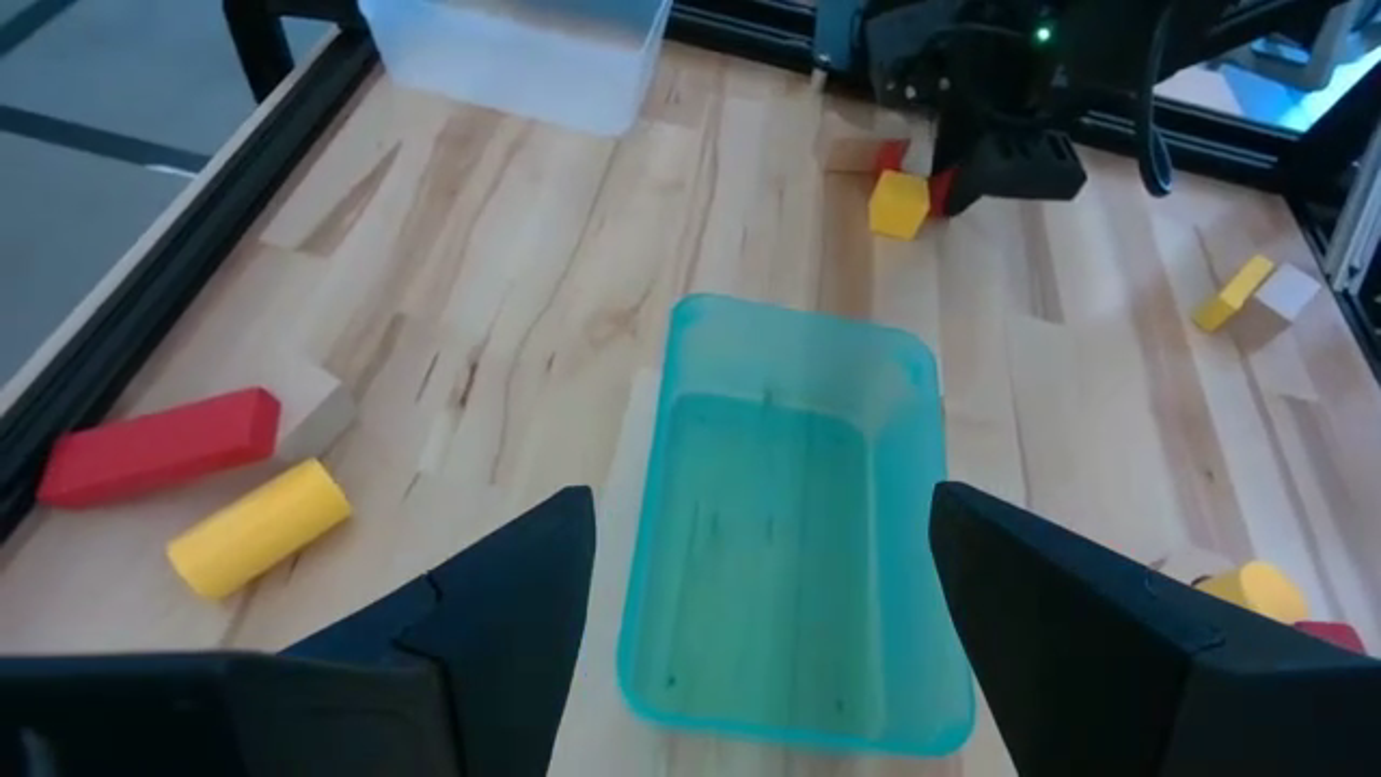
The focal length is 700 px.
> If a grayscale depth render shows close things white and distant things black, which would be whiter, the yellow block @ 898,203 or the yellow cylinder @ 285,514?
the yellow cylinder
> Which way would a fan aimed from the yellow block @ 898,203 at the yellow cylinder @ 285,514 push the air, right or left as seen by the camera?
left
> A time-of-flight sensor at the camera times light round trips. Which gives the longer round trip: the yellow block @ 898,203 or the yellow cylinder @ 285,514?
the yellow block
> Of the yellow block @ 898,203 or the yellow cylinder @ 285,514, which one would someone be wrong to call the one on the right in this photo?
the yellow cylinder
